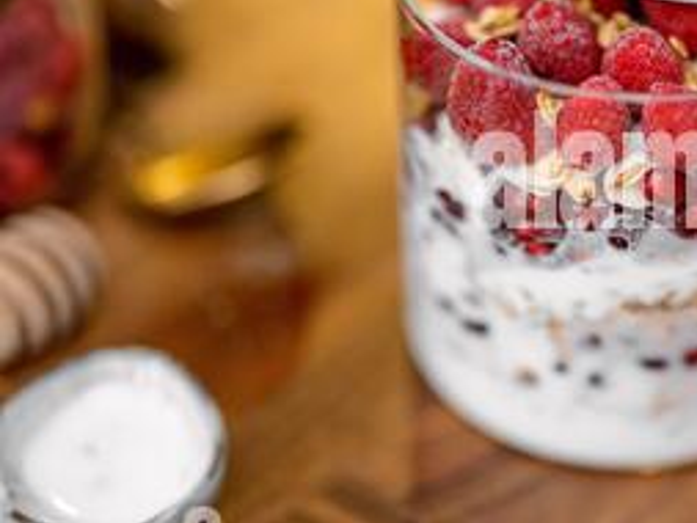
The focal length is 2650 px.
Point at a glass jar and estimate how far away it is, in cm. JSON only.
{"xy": [618, 196], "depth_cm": 49.5}
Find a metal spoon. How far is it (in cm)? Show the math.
Position in the image: (210, 172)
Endpoints: (130, 196), (296, 136)
Apparent span = sqrt((296 - 130)^2 + (196 - 136)^2) = 177 px
Real span: about 4.0 cm
Depth = focal length * real span / apparent span = 2650 * 4.0 / 177 = 59.9 cm
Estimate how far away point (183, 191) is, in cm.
60.5
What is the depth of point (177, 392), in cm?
53.7
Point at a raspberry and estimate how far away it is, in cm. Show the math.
Position in the image: (494, 97)
Endpoints: (477, 45), (527, 155)
Apparent span = sqrt((527 - 477)^2 + (155 - 45)^2) = 121 px
Real span: about 2.3 cm
Depth = focal length * real span / apparent span = 2650 * 2.3 / 121 = 50.4 cm
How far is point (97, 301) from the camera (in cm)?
57.9
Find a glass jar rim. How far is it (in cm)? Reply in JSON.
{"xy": [571, 89], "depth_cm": 49.0}
